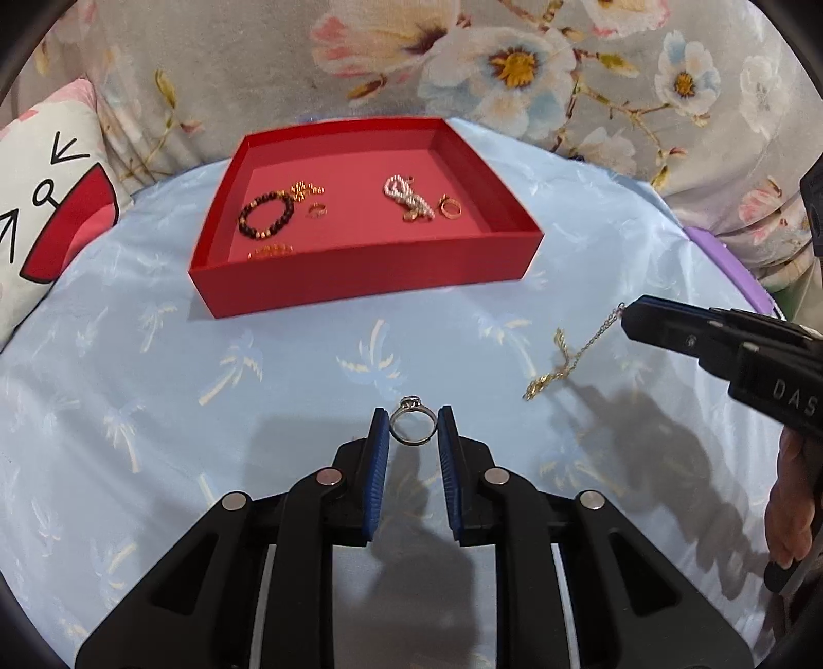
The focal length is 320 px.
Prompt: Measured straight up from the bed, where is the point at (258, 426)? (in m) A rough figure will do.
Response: 0.00

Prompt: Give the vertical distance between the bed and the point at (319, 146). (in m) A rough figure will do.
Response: 0.05

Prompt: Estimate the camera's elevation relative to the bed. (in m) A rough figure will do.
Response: 0.15

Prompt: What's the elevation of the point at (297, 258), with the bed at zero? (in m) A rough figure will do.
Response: 0.04

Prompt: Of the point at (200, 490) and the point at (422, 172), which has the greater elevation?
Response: point at (422, 172)

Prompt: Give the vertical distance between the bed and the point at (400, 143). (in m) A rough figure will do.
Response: 0.05

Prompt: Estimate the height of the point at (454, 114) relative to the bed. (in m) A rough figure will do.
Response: 0.08

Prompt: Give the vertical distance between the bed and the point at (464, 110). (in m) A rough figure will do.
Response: 0.09

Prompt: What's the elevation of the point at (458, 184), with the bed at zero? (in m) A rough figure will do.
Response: 0.02

